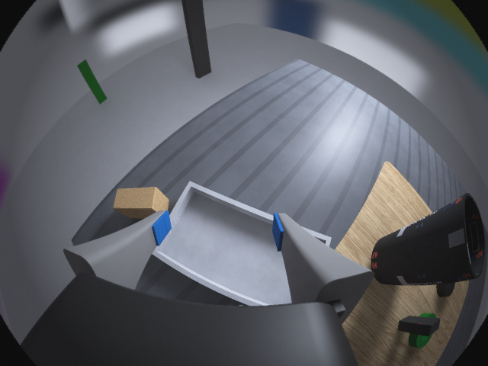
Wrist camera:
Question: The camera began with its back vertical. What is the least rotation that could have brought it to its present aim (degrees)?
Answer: 63 deg.

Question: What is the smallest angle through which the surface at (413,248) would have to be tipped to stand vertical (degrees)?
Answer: 1 deg.

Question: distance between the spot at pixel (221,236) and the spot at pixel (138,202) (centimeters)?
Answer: 9.9 centimetres.

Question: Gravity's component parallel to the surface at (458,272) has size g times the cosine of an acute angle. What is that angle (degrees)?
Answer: 0 deg.

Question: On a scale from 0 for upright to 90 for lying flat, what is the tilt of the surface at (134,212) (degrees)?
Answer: 1 deg.

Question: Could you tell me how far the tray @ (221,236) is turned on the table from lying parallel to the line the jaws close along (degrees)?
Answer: 23 deg.

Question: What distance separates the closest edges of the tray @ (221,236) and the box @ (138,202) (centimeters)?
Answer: 1.2 centimetres.

